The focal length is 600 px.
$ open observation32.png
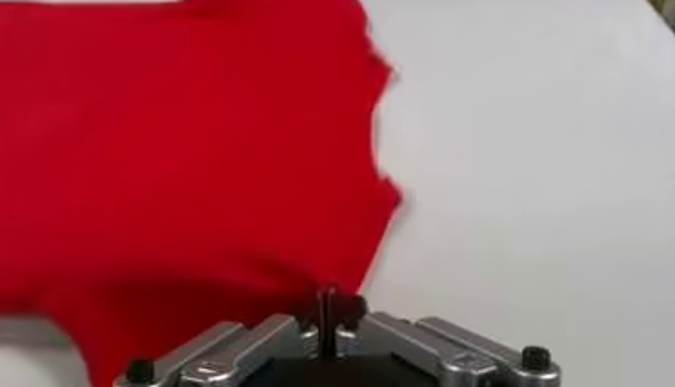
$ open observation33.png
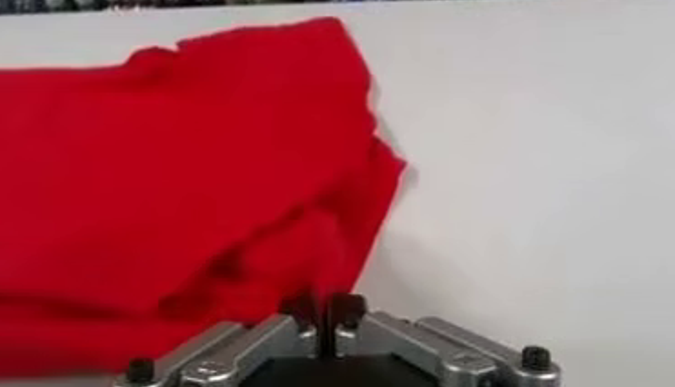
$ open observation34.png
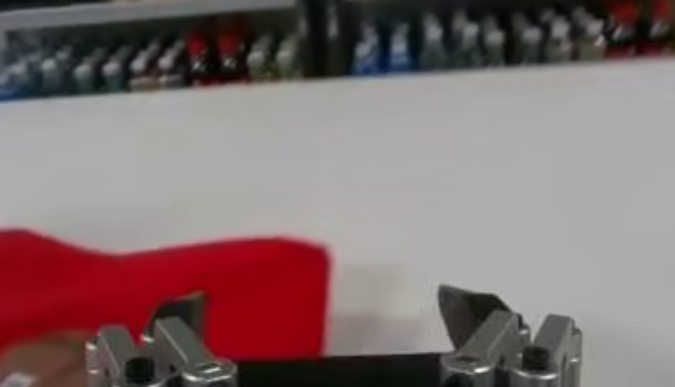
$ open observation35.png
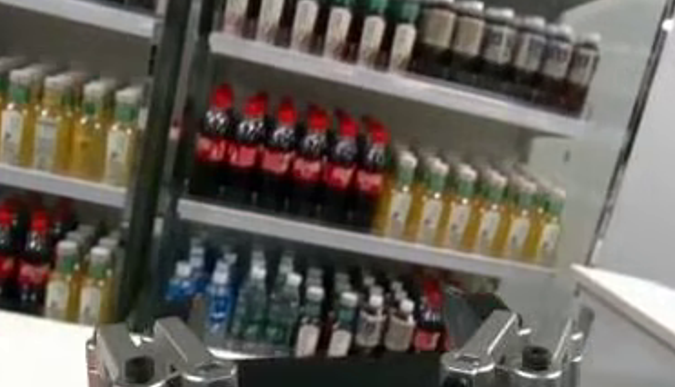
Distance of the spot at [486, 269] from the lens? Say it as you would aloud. one thousand three hundred thirty-seven millimetres
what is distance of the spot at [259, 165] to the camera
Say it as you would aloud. one thousand three hundred eleven millimetres
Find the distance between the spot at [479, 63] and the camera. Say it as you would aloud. one thousand three hundred thirty-two millimetres
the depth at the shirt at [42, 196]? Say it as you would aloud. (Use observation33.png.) three hundred forty-five millimetres
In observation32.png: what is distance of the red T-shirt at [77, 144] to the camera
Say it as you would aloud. four hundred sixty-one millimetres
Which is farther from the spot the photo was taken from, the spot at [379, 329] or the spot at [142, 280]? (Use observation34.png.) the spot at [142, 280]
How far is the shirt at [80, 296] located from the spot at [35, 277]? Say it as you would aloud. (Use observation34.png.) forty-six millimetres
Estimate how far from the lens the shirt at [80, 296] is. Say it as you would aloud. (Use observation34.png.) three hundred thirty-nine millimetres
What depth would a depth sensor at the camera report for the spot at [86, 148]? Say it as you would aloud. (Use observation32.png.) four hundred fifty-seven millimetres
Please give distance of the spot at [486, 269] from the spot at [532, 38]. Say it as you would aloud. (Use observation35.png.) five hundred twenty millimetres
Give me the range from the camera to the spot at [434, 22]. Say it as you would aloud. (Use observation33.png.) five hundred forty-five millimetres
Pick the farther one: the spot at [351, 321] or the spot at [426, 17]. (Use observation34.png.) the spot at [426, 17]
